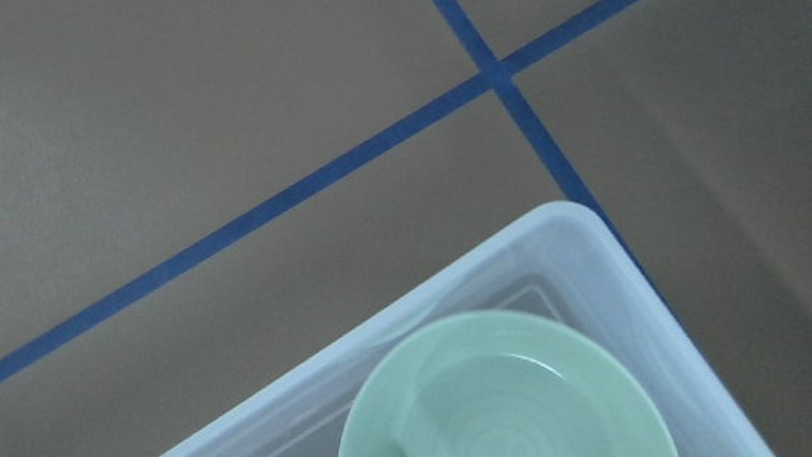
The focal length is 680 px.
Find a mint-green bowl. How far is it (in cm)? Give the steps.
Pixel: (492, 399)
Edges: (357, 399), (649, 399)
Apparent size = 649 - 357 = 292 px
True size: about 11.5 cm
Distance = focal length * true size / apparent size = 680 * 11.5 / 292 = 26.8 cm
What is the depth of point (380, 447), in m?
0.286
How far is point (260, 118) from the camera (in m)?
0.340
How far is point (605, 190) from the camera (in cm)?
30.1
